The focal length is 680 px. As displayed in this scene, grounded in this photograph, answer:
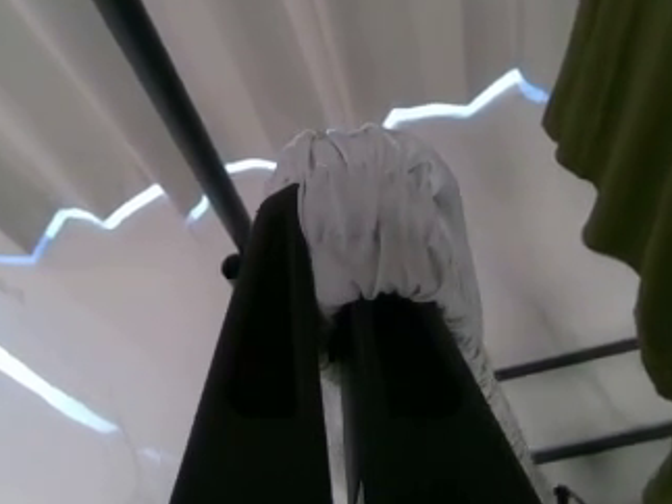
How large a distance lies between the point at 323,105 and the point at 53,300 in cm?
72.9

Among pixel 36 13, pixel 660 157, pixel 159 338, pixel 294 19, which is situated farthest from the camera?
pixel 159 338

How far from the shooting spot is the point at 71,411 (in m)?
1.32

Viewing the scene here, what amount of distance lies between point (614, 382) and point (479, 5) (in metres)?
0.70

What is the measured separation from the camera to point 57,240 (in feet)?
4.95

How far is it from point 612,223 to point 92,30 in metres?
0.83

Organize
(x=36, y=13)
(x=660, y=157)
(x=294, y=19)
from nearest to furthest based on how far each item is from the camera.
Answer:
(x=660, y=157), (x=36, y=13), (x=294, y=19)

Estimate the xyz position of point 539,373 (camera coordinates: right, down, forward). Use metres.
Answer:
(0.345, 0.208, 1.214)

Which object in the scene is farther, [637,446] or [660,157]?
[637,446]

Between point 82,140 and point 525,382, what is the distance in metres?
0.94

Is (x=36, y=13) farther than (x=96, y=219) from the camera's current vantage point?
No

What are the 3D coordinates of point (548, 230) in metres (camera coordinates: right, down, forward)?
(0.397, -0.043, 1.334)

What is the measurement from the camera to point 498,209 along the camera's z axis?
1.37 m

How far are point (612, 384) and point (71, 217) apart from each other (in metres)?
1.17

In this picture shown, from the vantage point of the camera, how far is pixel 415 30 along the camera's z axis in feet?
4.16

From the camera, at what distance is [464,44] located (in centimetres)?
132.3

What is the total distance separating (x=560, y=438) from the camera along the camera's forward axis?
1163mm

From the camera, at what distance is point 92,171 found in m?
1.38

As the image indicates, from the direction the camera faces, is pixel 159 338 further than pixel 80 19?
Yes

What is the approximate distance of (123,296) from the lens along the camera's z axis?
1419mm

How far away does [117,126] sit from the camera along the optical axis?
4.059 feet

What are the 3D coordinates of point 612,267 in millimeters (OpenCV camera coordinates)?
(491, 27, 1275)

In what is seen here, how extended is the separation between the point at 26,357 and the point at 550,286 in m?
1.07
